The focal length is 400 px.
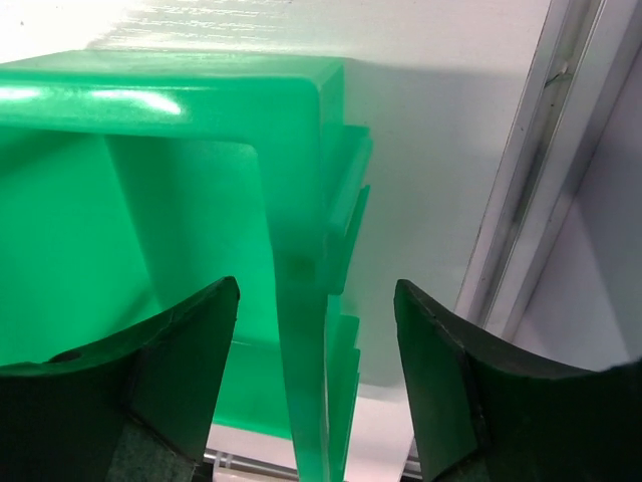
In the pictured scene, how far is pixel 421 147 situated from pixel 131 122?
93 millimetres

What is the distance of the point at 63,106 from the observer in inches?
3.07

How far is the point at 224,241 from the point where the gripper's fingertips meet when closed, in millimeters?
53

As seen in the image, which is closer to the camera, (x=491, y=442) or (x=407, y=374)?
(x=491, y=442)

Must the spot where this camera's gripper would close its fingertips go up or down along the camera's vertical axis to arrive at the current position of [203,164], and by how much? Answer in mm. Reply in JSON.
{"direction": "up", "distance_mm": 48}

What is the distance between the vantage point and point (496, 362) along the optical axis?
73 millimetres

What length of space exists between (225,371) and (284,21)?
0.161 meters

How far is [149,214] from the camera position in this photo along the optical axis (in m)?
0.176

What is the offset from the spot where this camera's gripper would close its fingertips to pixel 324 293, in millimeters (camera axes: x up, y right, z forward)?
(6, 4, -58)

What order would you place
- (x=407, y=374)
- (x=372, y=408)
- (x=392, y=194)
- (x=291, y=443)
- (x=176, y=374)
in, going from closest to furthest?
(x=176, y=374), (x=407, y=374), (x=392, y=194), (x=372, y=408), (x=291, y=443)

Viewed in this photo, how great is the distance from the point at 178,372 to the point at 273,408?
0.336ft

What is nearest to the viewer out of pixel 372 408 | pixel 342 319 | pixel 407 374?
pixel 407 374

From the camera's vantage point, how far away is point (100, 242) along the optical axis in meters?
0.165

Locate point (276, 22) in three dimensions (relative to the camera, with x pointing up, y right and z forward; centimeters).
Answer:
(6.8, -1.7, 12.4)

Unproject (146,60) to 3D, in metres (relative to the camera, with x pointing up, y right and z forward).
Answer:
(0.051, -0.053, 0.113)

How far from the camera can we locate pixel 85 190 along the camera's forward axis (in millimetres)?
153

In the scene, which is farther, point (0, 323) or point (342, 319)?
point (342, 319)

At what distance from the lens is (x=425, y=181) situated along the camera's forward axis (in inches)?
5.65

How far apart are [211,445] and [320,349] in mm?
242

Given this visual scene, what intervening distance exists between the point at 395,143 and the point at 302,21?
0.161 feet

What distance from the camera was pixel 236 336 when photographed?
0.212m

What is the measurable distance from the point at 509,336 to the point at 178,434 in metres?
0.173

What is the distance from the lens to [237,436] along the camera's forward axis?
0.904ft

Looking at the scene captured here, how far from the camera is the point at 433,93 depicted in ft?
0.414

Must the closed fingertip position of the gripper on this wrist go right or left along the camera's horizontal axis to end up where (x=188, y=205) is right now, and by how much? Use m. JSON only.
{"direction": "left", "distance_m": 0.055}

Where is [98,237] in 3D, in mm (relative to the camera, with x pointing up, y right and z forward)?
(1, -96, 163)
